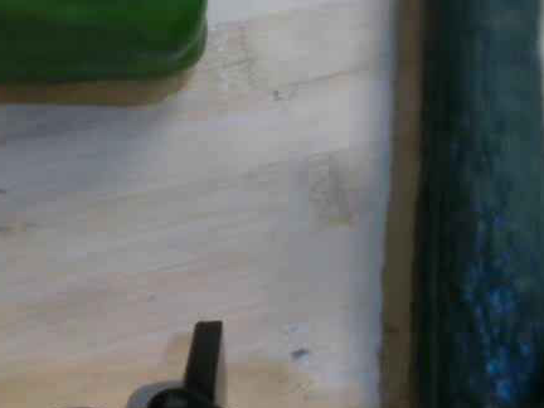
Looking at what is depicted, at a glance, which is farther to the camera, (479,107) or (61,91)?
(61,91)

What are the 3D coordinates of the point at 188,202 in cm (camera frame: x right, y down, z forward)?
(-2.6, -0.1, 23.7)

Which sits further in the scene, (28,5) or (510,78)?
(510,78)

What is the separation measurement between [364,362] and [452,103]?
0.080 m

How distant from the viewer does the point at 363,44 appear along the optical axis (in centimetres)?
25.2

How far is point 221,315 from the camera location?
9.05 inches

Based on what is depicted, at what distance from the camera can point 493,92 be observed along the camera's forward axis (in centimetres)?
21.3

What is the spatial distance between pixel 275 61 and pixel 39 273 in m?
0.100

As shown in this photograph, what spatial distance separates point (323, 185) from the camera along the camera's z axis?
0.791 ft

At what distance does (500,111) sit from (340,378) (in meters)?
0.090

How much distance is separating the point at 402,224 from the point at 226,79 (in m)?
0.073

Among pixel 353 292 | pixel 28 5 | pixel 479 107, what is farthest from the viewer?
pixel 353 292

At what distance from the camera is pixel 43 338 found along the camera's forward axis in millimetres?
225

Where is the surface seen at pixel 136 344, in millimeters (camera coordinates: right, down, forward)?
(-40, 42, 226)

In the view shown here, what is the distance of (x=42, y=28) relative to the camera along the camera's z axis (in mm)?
191

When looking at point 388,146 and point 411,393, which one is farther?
point 388,146

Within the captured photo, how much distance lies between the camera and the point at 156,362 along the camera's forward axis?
0.225 meters

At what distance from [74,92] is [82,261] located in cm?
5.4

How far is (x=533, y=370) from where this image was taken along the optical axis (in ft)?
0.636

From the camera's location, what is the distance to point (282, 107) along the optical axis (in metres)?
0.246

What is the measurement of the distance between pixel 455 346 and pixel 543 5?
0.105 metres

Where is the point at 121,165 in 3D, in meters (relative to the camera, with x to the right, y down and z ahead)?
(-0.047, -0.012, 0.238)

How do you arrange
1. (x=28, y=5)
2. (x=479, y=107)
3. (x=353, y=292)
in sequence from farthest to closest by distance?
(x=353, y=292)
(x=479, y=107)
(x=28, y=5)
